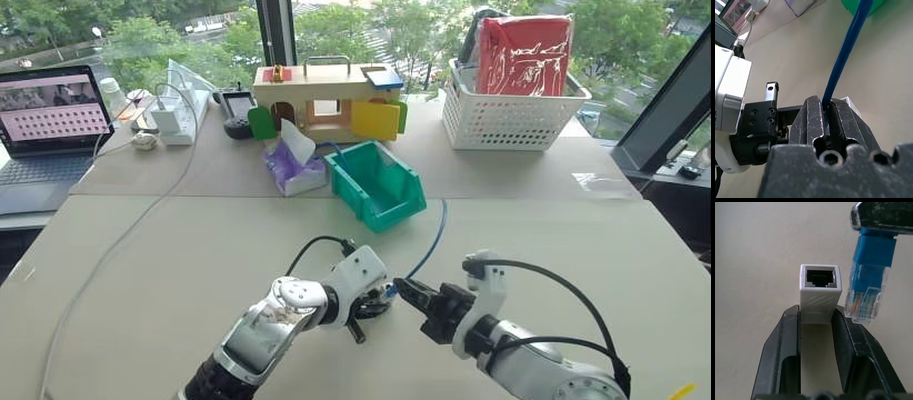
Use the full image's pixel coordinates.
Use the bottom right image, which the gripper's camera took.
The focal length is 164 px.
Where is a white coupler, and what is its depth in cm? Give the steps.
Location: (819, 293)
Edges: (800, 294), (840, 294)
Span in pixels = 840 - 800 = 40 px
True span ~ 1.9 cm
Distance = focal length * true span / span in pixels = 164 * 1.9 / 40 = 7.8 cm
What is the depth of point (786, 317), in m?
0.082
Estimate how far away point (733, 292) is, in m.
0.116
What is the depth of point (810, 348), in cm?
9.6
